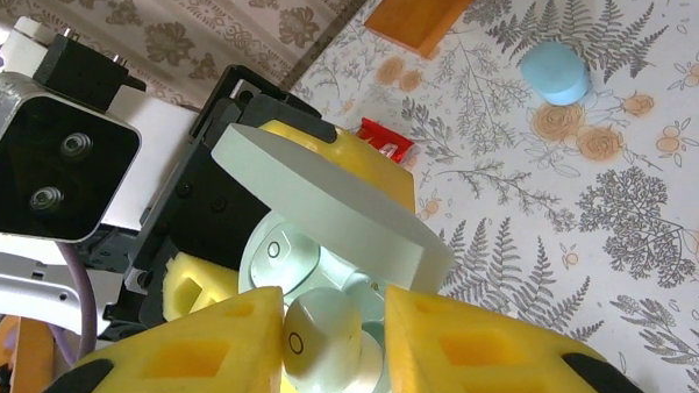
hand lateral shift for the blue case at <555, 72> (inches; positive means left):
-7
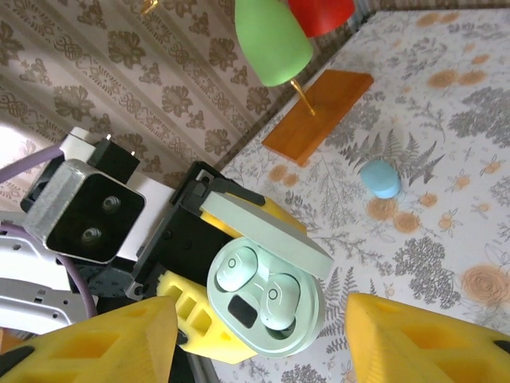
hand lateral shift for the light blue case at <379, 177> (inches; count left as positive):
-7
